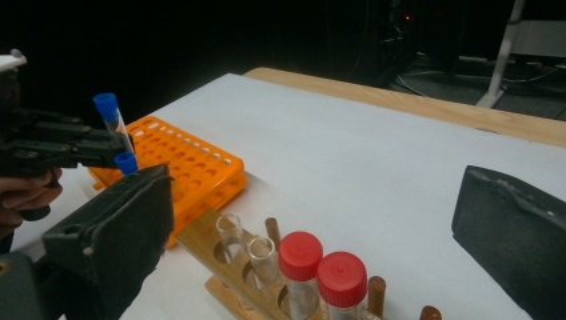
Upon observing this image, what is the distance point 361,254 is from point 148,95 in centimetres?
103.1

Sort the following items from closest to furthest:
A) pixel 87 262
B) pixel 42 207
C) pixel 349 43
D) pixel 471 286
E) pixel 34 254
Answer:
pixel 87 262
pixel 471 286
pixel 42 207
pixel 34 254
pixel 349 43

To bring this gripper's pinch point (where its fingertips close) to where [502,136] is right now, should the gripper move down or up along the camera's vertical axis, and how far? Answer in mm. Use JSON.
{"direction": "up", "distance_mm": 39}

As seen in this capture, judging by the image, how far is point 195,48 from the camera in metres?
1.198

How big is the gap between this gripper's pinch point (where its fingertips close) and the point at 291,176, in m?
0.261

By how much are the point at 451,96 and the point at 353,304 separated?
1.810m

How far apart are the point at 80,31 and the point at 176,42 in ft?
1.124

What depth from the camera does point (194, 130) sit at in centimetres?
51.4

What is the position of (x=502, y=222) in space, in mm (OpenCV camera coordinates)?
(53, 15, 69)

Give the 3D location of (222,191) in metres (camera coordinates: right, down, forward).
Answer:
(-0.068, 0.035, 0.331)

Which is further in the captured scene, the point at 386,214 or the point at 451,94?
the point at 451,94

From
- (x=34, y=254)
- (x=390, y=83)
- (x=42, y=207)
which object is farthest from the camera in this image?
(x=390, y=83)

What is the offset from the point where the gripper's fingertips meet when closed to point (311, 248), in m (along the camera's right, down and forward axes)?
(0.005, 0.032, 0.019)

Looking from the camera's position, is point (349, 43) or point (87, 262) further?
point (349, 43)

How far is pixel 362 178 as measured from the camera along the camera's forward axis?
34.8cm

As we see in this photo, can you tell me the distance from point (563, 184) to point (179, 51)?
1.182 m

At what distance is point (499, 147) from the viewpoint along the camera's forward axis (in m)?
0.350

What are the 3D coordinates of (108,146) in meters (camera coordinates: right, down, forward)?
(-0.153, -0.013, 0.255)

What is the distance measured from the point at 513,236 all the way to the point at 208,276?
262 mm

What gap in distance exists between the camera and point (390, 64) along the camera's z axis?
5.895ft

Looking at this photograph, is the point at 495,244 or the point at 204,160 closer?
the point at 495,244

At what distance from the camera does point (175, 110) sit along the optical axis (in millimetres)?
592

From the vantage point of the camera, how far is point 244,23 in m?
1.428

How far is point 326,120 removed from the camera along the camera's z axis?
465 mm

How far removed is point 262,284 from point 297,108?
0.379 metres

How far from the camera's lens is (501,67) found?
4.564 ft

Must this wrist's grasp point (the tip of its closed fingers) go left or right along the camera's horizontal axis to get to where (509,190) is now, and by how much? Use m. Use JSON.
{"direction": "right", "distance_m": 0.044}
